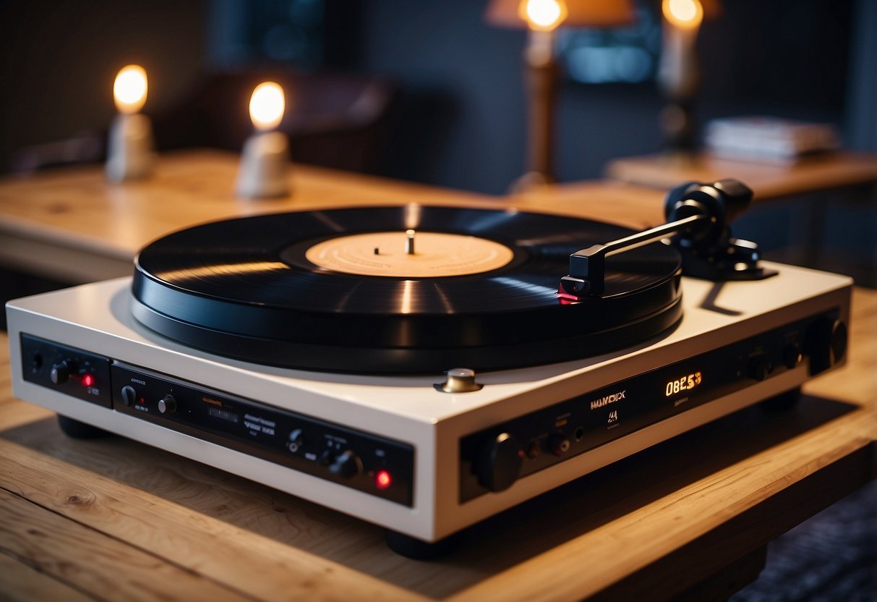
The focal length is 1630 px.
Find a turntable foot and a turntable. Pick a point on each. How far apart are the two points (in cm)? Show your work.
Turntable foot: pixel (419, 545), depth ≈ 86.3 cm
Turntable: pixel (431, 352), depth ≈ 86.4 cm
Offset across the image ≈ 10.2 cm
Depth offset = 86.4 - 86.3 = 0.1 cm
Total distance = √(offset across the image² + depth offset²) = √(10.2² + 0.1²) = 10.2 cm
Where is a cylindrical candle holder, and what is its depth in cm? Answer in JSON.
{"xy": [130, 148], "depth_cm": 175.6}
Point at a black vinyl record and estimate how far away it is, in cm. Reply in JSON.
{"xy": [400, 312], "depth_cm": 86.2}
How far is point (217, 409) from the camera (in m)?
0.898
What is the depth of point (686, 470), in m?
0.982
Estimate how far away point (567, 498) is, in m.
0.942
